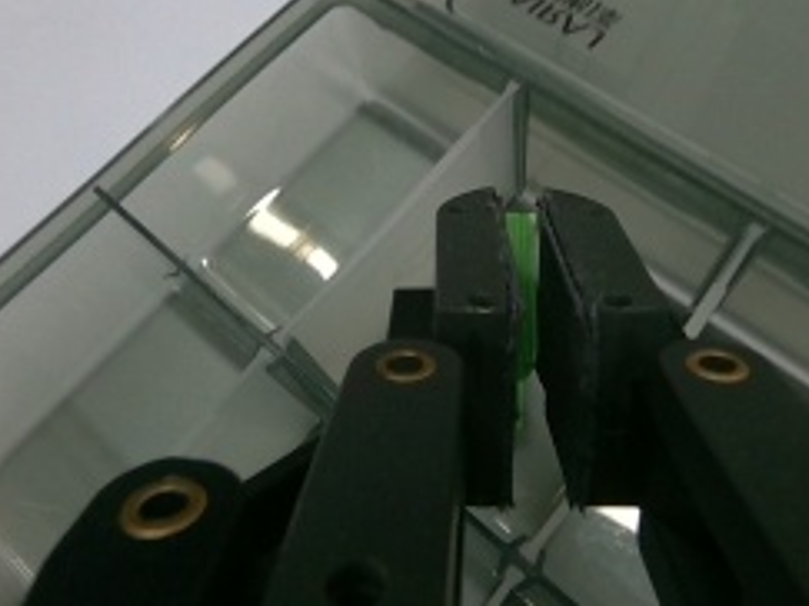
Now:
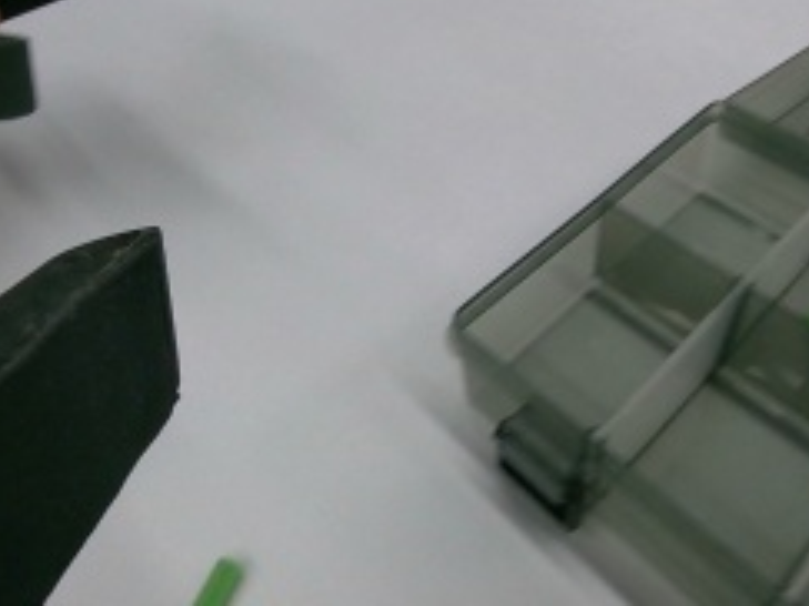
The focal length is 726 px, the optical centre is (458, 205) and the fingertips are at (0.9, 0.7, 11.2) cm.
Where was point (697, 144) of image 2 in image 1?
[321, 39]
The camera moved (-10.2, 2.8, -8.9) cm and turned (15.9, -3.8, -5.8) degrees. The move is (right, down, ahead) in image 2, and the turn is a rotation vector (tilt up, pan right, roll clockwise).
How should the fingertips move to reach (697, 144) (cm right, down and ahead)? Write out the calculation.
Same point in image 1: (321, 39)
Lens distortion: small
Corrected for the turn = (321, 39) rotated by (-15.9, 3.8, 5.8) degrees = (380, 234)
Parallax in x = 380 - 697 = -317 px
Pixels from centre = 380 - 458 = -78 px
Depth = (focal length · move right - pixels from centre · move ahead) / parallax = (726 · (-10.2) - (-78) · (-8.9)) / (-317) = (-7405.2 - 694.2) / (-317) = -8099.4 / (-317) = 25.6 cm
Right of the camera = (x - centre x) · depth / focal length = (697 - 458) · 25.6 / 726 = 8.4 cm
Down from the camera = (y - centre y) · depth / focal length = (144 - 205) · 25.6 / 726 = -2.2 cm
From the fingertips = (right, down, depth) - fingertips = (8.4, -2.2, 25.6) - (0.9, 0.7, 11.2) = (7.5, -2.9, 14.4) cm
Between the fingers? no
